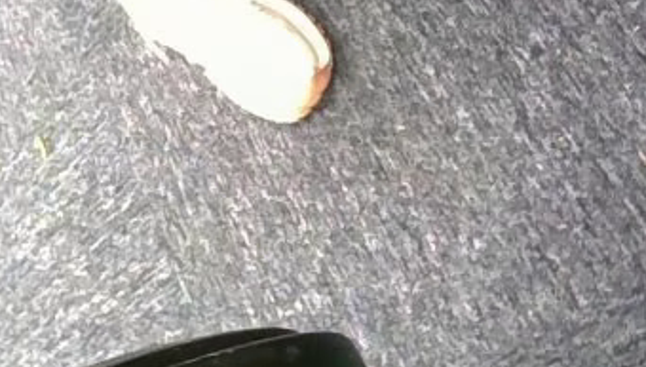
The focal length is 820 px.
Query: farther from camera: point (27,139) than the point seen at (217,27)? Reply YES or NO.
Result: YES
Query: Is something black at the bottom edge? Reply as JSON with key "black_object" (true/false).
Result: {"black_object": true}
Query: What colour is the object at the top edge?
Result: mostly white
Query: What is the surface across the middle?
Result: a speckled, carpet-like floor
